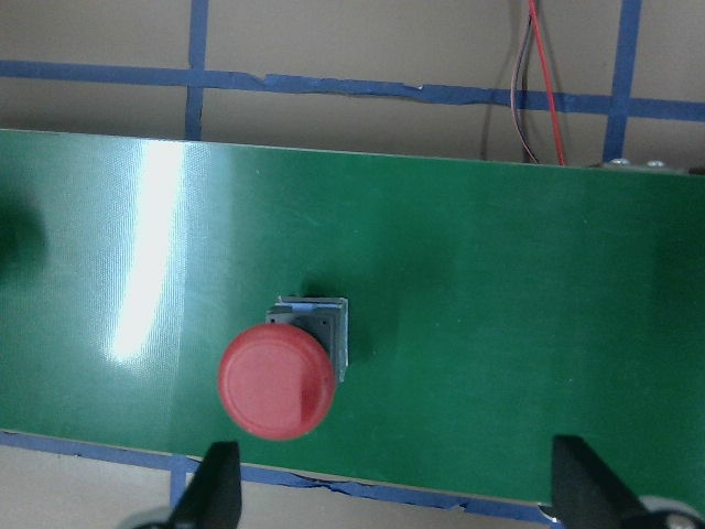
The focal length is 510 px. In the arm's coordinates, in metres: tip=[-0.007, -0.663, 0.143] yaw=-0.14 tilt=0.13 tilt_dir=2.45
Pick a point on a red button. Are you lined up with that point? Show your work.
Red button: pixel (275, 380)
Where the gripper would land: (398, 385)
Gap right in the image: about -0.038 m
Gap up in the image: about 0.020 m
Image right, in the arm's axes = (cos(yaw), sin(yaw)) = (cos(-0.14), sin(-0.14)) = (0.990, -0.140)
Image up, in the arm's axes = (-sin(yaw), cos(yaw)) = (0.140, 0.990)
Move = gap right * image right + gap up * image up = -0.038 * (0.990, -0.140) + 0.020 * (0.140, 0.990) = (-0.035, 0.025) m
New position = tip + move = (-0.007, -0.663) + (-0.035, 0.025) = (-0.042, -0.638) m
Distance to move = sqrt((-0.035)^2 + 0.025^2) = 0.043 m
Lined up (within 0.02 m)? 0.043 >= 0.02, so no
